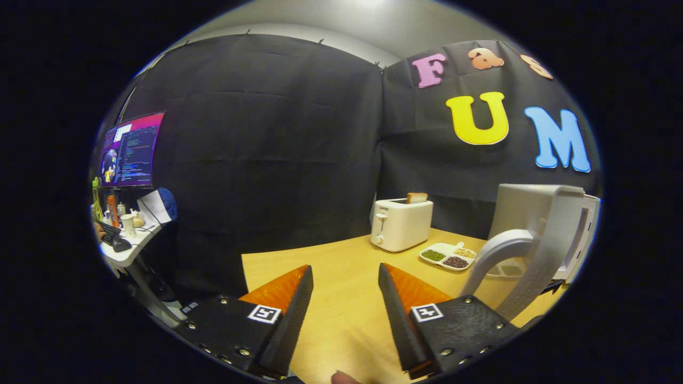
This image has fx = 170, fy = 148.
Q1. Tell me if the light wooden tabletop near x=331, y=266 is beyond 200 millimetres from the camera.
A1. yep

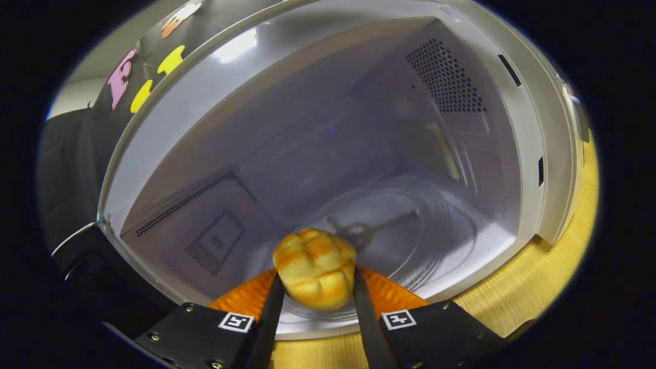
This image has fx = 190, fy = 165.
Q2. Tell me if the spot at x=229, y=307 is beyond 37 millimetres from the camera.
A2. yep

